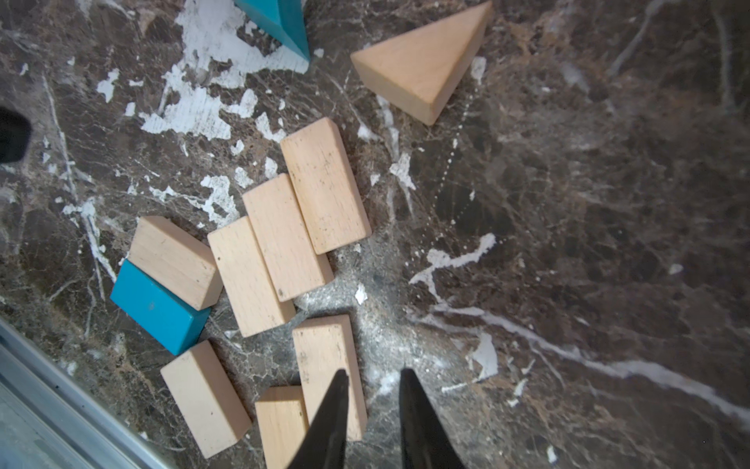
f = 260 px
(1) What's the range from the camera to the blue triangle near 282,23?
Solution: ~11.8 centimetres.
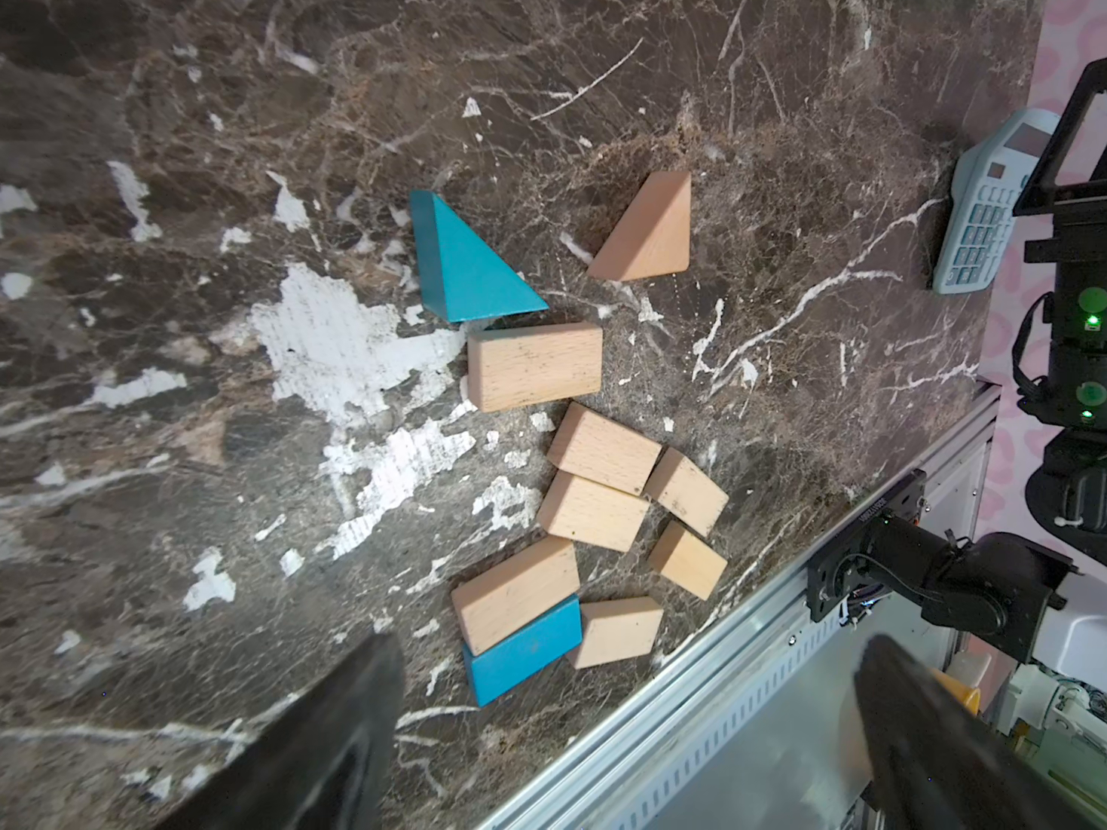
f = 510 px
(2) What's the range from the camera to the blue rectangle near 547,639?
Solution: ~26.3 centimetres.
